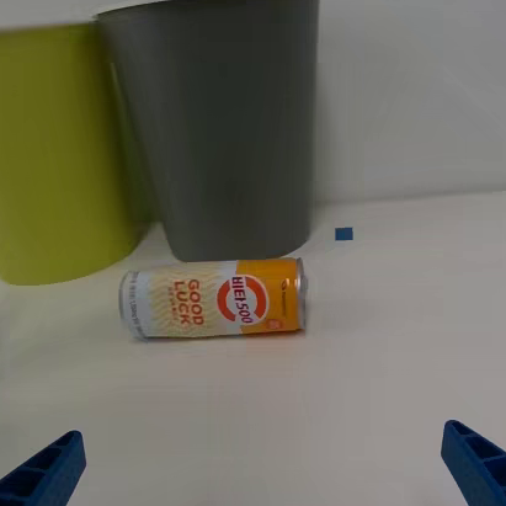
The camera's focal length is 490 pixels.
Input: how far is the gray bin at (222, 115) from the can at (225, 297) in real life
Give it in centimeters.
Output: About 16.7 cm, straight-line.
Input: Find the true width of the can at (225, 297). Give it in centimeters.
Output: I'd estimate 5.3 cm.
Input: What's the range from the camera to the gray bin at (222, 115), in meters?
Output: Maybe 0.402 m.
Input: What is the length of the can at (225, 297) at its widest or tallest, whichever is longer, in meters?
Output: It comes to about 0.133 m.
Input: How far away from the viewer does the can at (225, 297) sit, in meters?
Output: It's 0.336 m away.
